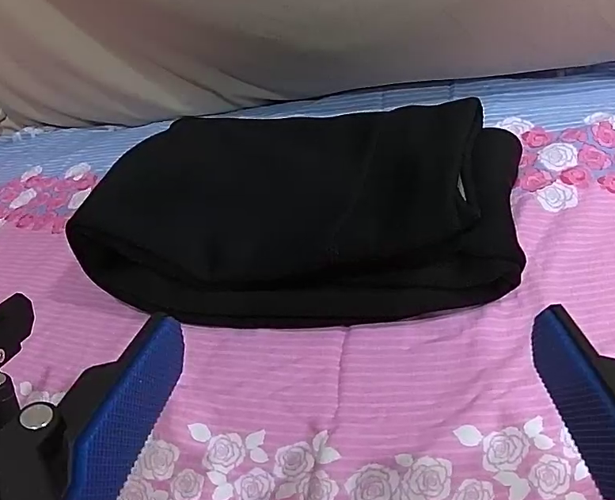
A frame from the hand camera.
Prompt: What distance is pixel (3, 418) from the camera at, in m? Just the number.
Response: 0.11

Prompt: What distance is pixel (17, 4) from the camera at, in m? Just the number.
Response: 0.46

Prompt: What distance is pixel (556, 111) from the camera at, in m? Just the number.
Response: 0.41

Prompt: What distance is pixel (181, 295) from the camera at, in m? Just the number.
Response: 0.31

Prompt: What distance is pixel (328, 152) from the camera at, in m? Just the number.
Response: 0.36

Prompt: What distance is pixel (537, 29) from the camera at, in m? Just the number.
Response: 0.37

